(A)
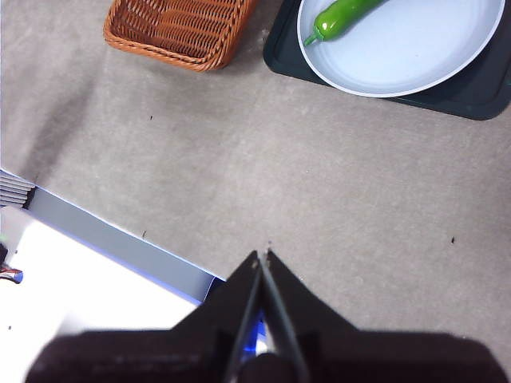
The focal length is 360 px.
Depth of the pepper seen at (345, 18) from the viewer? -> About 0.388 m from the camera.
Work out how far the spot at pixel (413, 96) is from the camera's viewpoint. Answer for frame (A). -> 0.370 m.
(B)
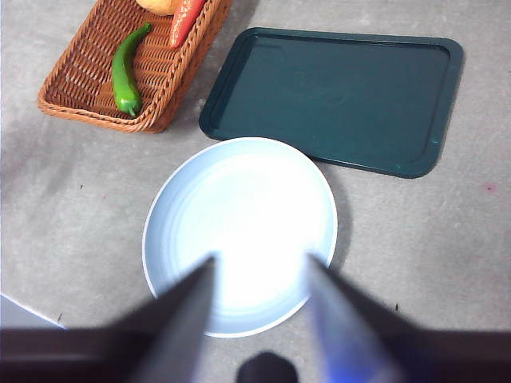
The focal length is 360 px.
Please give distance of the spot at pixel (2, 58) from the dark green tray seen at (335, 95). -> Straight line: 0.606 m.
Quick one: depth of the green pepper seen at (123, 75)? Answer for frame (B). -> The green pepper seen at (123, 75) sits about 0.455 m away.
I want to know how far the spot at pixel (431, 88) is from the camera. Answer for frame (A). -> Looks like 0.367 m.
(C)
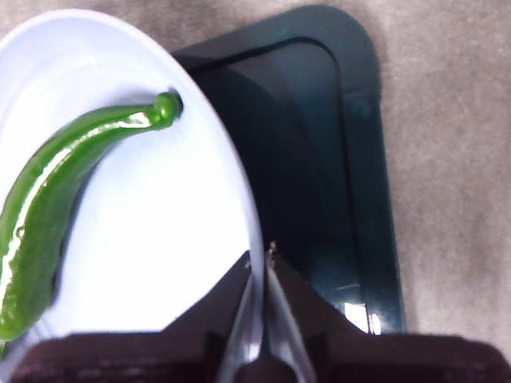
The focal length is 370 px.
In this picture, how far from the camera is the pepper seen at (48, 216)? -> Around 0.172 m.
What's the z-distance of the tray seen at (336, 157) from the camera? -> Close to 0.137 m.
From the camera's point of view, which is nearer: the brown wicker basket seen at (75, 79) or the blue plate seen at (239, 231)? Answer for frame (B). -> The blue plate is closest.
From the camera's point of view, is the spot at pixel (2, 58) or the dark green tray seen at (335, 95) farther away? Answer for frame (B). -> The spot at pixel (2, 58) is more distant.
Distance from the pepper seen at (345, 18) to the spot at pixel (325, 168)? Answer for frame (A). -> Around 0.162 m, point to point.
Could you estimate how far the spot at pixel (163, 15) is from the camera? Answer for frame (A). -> Looks like 0.509 m.
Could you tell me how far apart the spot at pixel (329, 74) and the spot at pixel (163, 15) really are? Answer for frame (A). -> Around 0.268 m, point to point.
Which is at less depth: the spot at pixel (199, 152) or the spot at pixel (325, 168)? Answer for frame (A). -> Looks like the spot at pixel (325, 168).
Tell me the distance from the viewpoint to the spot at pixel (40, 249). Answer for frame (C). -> Around 0.179 m.
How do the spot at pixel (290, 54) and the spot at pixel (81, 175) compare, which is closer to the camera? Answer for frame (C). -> The spot at pixel (290, 54) is in front.
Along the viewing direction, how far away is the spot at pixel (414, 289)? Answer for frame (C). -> 0.131 m, roughly.
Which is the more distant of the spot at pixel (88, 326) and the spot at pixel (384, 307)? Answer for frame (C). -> The spot at pixel (88, 326) is the more distant one.
